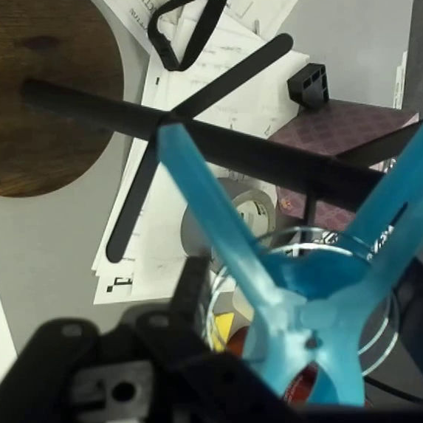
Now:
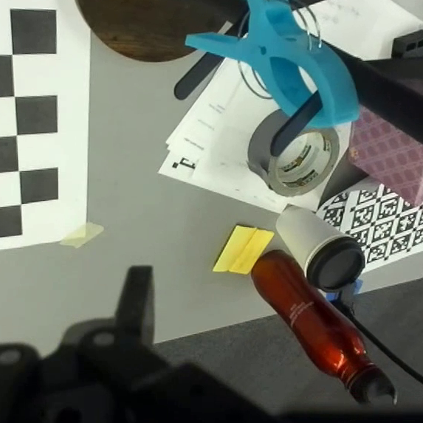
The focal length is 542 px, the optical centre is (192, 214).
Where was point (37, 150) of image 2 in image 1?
out of view
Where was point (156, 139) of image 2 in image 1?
[81, 270]
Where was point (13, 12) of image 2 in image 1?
out of view
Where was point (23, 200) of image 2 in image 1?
out of view
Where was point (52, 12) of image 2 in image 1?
out of view
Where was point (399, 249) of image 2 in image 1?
hidden
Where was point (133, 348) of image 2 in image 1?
on the gripper
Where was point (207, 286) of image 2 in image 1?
hidden
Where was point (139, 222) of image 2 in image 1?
hidden
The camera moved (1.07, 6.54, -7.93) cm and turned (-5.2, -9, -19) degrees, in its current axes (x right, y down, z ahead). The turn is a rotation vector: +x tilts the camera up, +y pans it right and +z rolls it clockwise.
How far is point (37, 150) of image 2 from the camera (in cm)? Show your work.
In image 1: out of view, so can't triangulate
Depth by eye ~ 54.6 cm
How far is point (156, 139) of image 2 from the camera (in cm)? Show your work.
In image 1: (81, 270)
Lens distortion: small
Without the rotation = (81, 270) rotated by (5.2, 9, 19) degrees = (163, 196)
Shift in y = 196 - 139 = 57 px
Pixels from centre = 196 - 214 = -18 px
Depth = (focal length * move down - pixels from centre * move ahead) / shift = (542 * 6.54 - (-18) * (-7.93)) / 57 = (3544.68 - 142.74) / 57 = 3401.94 / 57 = 59.7 cm
